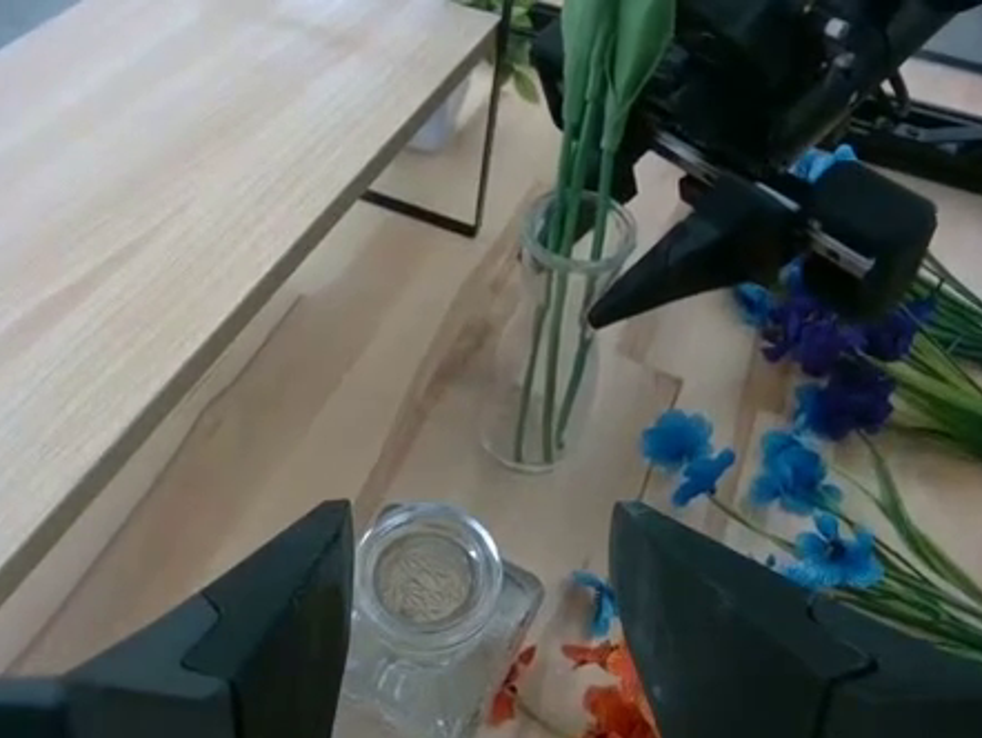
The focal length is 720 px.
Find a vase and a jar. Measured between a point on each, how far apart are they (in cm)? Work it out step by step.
Vase: at (543, 374), depth ≈ 33.0 cm
Jar: at (445, 601), depth ≈ 20.9 cm
Difference in the image plane ≈ 8.6 cm
Depth difference = 33.0 - 20.9 = 12.1 cm
Distance = √(difference in the image plane² + depth difference²) = √(8.6² + 12.1²) = 14.8 cm
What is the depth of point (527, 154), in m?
0.537
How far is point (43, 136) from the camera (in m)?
0.295
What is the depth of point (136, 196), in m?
0.275
